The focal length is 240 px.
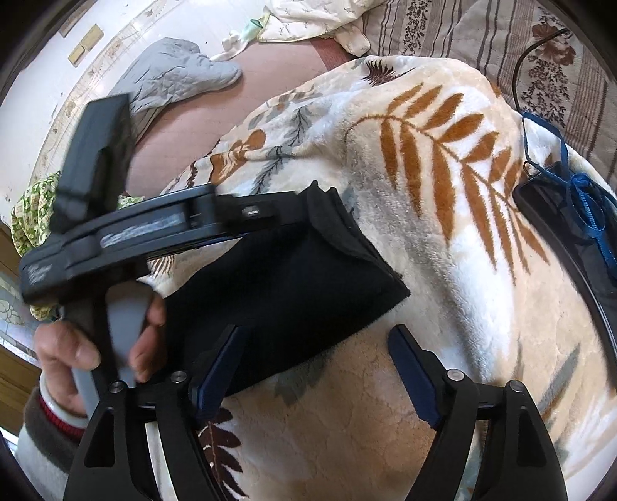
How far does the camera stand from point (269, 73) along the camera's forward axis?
0.404m

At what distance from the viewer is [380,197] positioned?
14.1cm

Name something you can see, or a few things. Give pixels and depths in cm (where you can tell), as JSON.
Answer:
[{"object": "grey pillow", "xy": [174, 73]}, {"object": "leaf-patterned fleece blanket", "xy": [444, 270], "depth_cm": 9.9}, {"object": "black pants", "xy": [289, 278], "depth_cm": 14.3}, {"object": "blue cord", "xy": [579, 216]}]

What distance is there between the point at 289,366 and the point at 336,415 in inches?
1.60

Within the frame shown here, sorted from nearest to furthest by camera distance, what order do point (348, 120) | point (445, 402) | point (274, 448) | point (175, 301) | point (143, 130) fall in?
1. point (445, 402)
2. point (274, 448)
3. point (348, 120)
4. point (175, 301)
5. point (143, 130)

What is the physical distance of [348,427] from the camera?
101mm

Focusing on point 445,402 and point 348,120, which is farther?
point 348,120

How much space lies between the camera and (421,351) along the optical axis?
0.281ft

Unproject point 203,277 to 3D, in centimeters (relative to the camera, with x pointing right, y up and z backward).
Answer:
(-9.2, -1.0, -18.4)

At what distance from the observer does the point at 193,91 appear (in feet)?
1.215

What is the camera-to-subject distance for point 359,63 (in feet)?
1.133

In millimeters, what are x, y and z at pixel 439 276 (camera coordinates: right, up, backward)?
(60, -5, -103)

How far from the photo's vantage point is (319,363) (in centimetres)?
12.6

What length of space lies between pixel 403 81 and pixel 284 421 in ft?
0.823

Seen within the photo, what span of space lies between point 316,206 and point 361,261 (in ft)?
0.166

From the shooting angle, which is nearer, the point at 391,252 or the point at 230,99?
the point at 391,252

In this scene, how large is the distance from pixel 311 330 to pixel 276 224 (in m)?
0.060

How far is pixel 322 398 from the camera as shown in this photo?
0.114 meters
